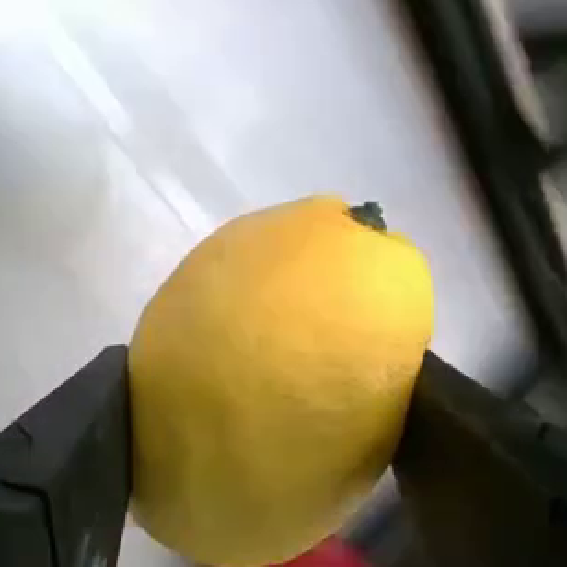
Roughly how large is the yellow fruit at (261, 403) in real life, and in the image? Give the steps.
Real span: about 6.0 cm
Edge pixels: (213, 565), (322, 198)
Span in the image = sqrt((322 - 213)^2 + (565 - 198)^2) = 383 px
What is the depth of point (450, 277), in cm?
27.9
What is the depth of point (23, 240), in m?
0.189
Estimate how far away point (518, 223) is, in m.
0.282
